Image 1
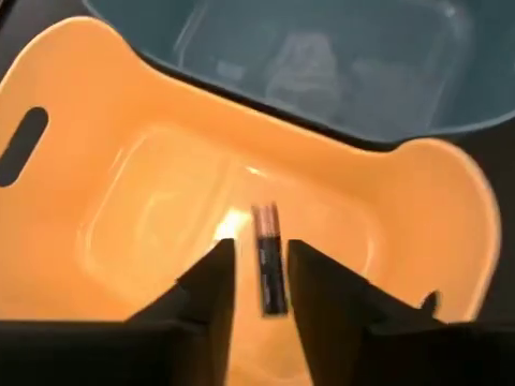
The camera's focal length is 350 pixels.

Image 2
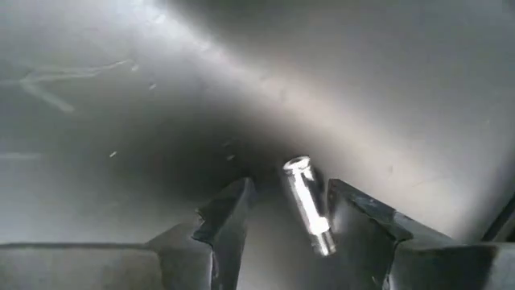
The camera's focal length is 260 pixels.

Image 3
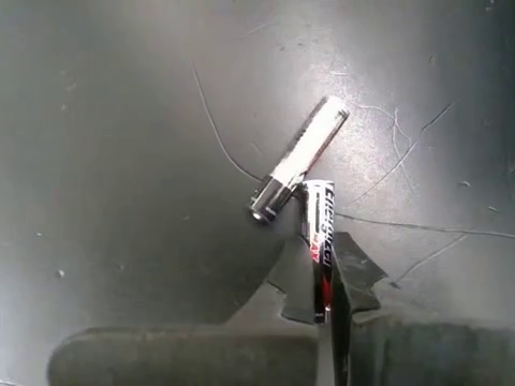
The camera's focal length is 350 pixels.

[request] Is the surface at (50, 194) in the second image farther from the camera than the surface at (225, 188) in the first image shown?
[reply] No.
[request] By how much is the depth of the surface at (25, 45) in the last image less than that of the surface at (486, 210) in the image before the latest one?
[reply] 2.1 centimeters.
